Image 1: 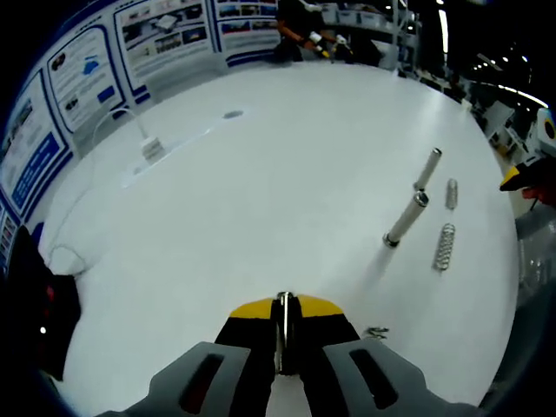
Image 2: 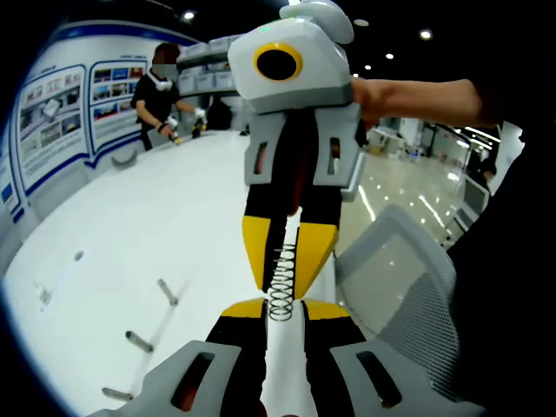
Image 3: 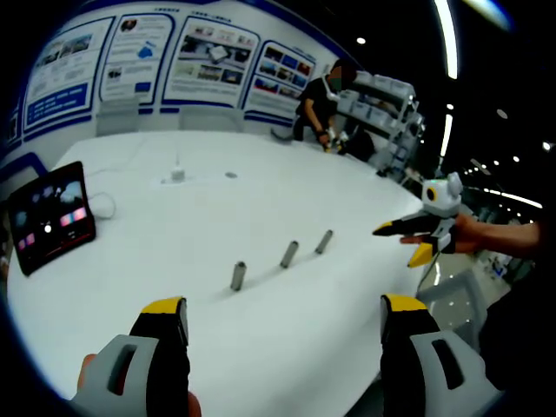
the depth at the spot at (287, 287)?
About 10.9 in.
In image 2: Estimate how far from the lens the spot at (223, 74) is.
About 70.3 in.
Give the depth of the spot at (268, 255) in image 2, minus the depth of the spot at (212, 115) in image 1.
-9.0 in.
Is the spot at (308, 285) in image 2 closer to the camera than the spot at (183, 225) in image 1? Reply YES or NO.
YES.
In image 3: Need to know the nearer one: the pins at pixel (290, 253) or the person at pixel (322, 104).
The pins.
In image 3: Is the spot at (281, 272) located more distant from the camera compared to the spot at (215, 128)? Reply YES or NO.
NO.
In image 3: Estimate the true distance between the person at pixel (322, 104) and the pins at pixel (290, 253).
About 58.1 in.
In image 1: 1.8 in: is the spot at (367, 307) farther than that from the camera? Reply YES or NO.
YES.
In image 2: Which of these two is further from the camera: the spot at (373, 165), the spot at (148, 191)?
The spot at (373, 165).
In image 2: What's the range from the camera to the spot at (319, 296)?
About 10.8 in.
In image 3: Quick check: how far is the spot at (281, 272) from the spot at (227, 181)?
About 12.5 in.
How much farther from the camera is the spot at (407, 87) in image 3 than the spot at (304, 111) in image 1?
48.3 in.
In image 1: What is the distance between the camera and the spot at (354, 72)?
About 27.4 in.
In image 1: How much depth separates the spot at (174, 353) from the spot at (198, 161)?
About 5.4 in.
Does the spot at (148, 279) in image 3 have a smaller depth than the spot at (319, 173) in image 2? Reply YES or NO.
NO.
